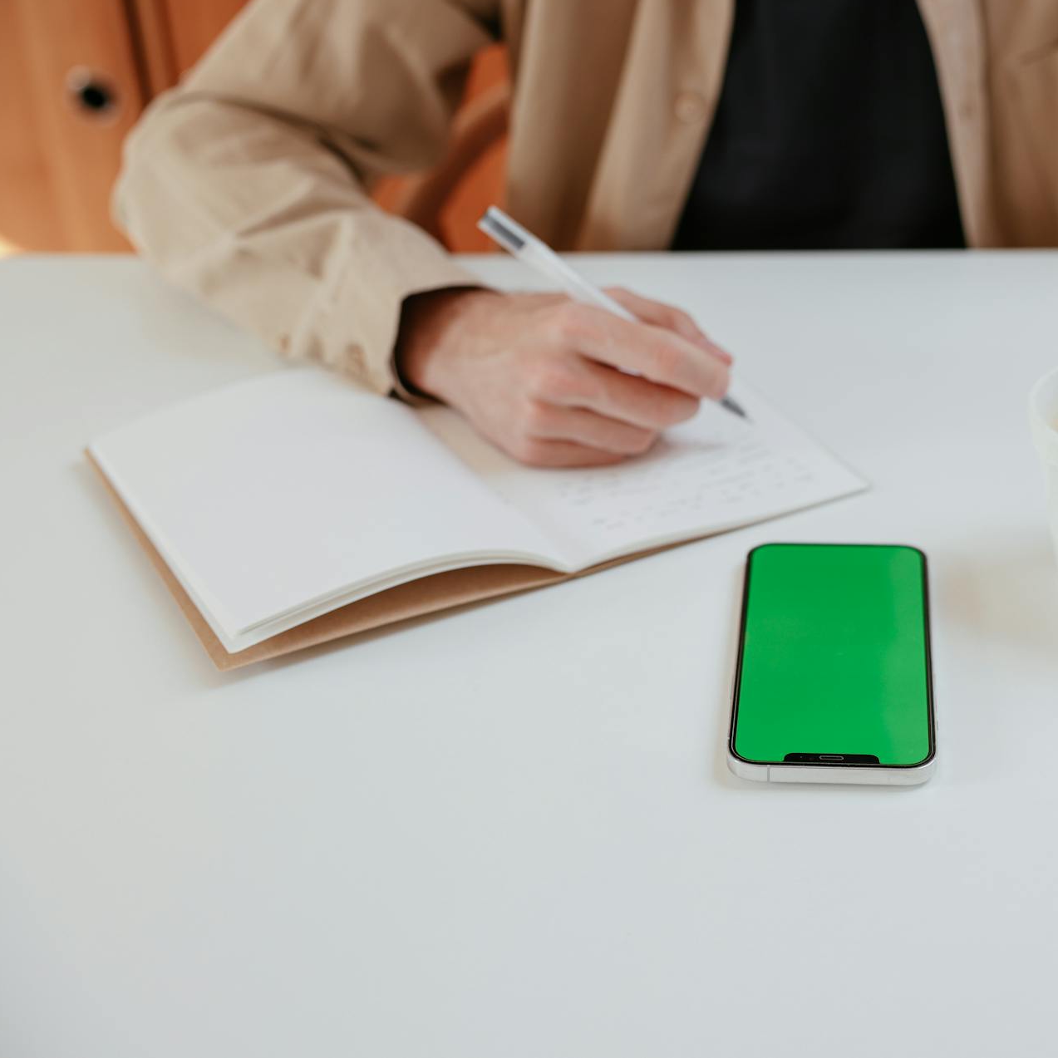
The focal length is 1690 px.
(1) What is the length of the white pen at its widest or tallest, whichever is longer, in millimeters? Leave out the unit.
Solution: 143
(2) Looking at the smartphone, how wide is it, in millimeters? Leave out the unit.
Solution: 69
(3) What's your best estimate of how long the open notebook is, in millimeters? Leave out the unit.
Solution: 301
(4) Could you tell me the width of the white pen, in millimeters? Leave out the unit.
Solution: 9
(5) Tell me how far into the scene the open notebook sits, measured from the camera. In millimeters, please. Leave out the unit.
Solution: 677
